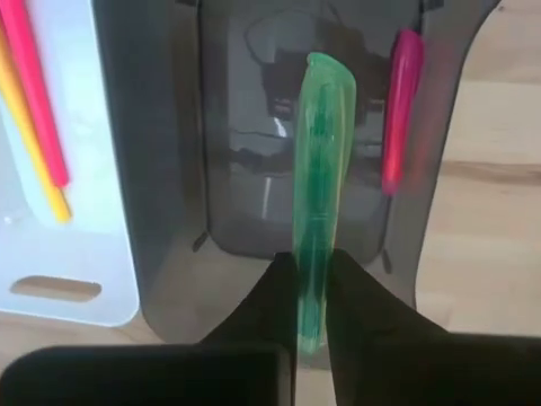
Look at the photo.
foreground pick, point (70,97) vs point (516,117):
point (516,117)
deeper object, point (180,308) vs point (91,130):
point (91,130)
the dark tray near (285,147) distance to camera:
22.5 centimeters
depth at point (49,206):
26.7 centimeters
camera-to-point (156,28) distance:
16.8 centimeters
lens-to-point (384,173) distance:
21.1 centimeters
